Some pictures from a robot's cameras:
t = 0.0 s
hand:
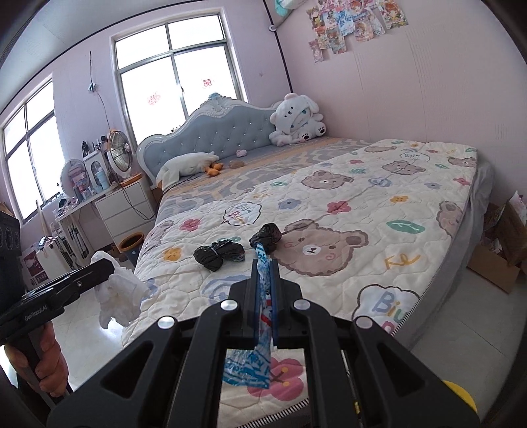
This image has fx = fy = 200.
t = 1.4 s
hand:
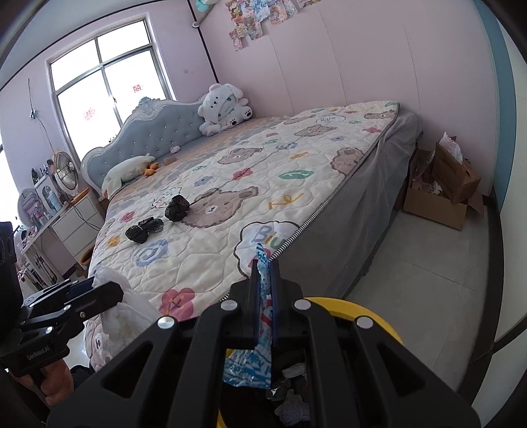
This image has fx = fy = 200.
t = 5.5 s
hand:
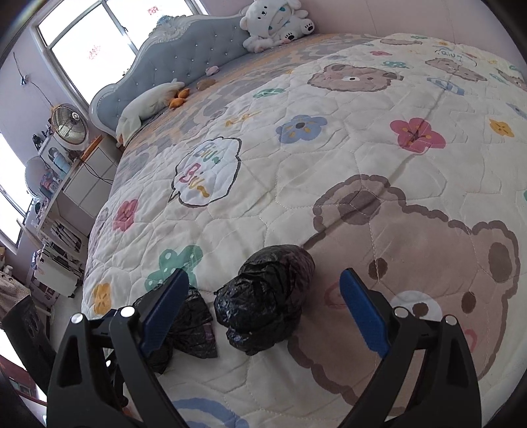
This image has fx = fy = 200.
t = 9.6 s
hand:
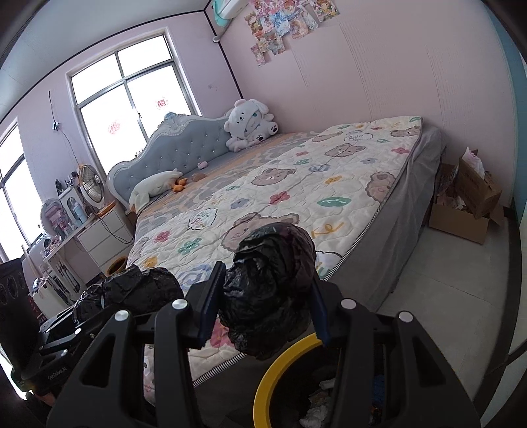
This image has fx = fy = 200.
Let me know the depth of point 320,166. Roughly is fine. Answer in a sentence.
Point 320,166 has a depth from the camera of 89 centimeters.
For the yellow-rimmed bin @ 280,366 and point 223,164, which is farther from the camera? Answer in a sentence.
Comparing the yellow-rimmed bin @ 280,366 with point 223,164, the object at greater depth is point 223,164.
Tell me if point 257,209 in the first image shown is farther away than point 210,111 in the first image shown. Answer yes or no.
No.
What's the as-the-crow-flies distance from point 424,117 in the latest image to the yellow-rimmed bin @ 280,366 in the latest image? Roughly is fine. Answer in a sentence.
The distance separating point 424,117 in the latest image and the yellow-rimmed bin @ 280,366 in the latest image is roughly 157 centimeters.
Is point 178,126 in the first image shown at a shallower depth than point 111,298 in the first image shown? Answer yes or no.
No.
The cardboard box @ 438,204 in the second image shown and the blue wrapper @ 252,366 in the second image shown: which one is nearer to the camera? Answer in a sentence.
Of the cardboard box @ 438,204 in the second image shown and the blue wrapper @ 252,366 in the second image shown, the one in front from the camera's view is the blue wrapper.
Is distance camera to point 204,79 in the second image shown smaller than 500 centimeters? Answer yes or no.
Yes.
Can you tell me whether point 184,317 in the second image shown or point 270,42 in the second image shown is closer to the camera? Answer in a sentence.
In the depth comparison of point 184,317 in the second image shown and point 270,42 in the second image shown, the closer one is point 184,317 in the second image shown.
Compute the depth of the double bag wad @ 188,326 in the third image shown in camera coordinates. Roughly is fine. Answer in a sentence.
The photo places the double bag wad @ 188,326 in the third image shown at a depth of 15 centimeters.
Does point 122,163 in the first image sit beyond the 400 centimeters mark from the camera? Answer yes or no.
No.
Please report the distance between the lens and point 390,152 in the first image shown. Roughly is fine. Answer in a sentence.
Measured from the camera, point 390,152 in the first image shown is 107 centimeters away.
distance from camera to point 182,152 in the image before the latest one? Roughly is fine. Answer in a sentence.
The depth of point 182,152 in the image before the latest one is 41 centimeters.
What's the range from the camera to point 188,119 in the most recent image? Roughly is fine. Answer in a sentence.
The distance from the camera to point 188,119 in the most recent image is 216 centimeters.
